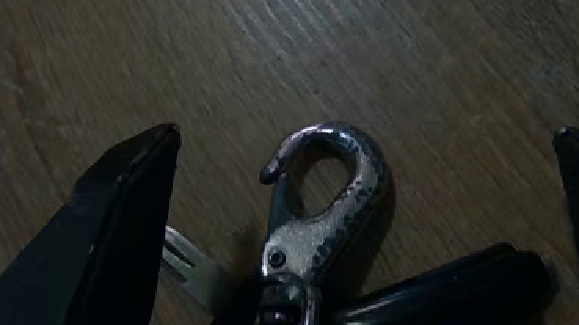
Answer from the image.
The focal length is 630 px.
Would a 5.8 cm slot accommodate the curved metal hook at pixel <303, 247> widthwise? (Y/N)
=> Y
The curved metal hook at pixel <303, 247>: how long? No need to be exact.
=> About 4 cm
